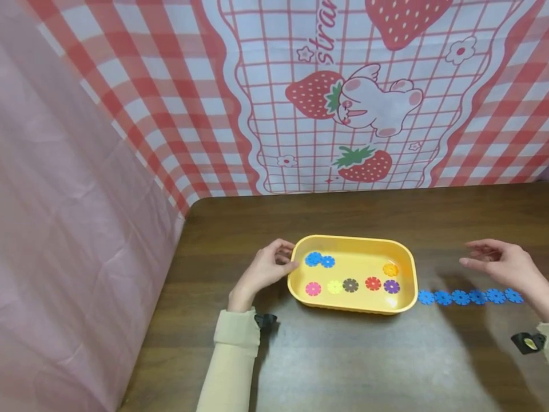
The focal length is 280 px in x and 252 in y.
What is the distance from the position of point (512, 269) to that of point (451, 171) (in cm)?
36.3

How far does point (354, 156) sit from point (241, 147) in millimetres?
259

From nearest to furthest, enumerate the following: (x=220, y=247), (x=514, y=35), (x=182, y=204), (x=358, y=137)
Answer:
(x=514, y=35)
(x=358, y=137)
(x=220, y=247)
(x=182, y=204)

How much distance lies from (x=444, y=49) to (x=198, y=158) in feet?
1.767

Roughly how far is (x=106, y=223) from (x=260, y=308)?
0.330 metres

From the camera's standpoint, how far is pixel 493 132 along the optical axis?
22.17 inches

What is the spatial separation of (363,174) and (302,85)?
0.993 feet

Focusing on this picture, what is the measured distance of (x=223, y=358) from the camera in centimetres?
45.0

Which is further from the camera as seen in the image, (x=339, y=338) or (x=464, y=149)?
(x=464, y=149)

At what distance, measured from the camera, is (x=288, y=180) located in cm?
73.0

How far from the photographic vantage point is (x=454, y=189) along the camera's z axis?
71.3cm

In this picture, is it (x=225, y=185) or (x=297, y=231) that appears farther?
(x=225, y=185)

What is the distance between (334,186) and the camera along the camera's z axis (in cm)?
73.8

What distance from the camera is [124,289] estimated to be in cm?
52.5

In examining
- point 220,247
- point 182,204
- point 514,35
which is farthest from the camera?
point 182,204

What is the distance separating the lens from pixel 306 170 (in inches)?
27.09

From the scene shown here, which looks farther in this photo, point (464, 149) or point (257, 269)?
point (464, 149)

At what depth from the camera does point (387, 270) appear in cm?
58.2

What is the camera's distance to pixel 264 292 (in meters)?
0.592

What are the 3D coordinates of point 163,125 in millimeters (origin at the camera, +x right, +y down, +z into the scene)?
(-225, -184, 593)

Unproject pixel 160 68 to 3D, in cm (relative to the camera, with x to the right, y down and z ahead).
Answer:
(-19.3, -26.1, 49.4)

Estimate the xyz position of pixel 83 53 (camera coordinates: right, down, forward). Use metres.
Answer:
(-0.281, -0.251, 0.441)

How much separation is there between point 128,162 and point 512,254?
670 millimetres
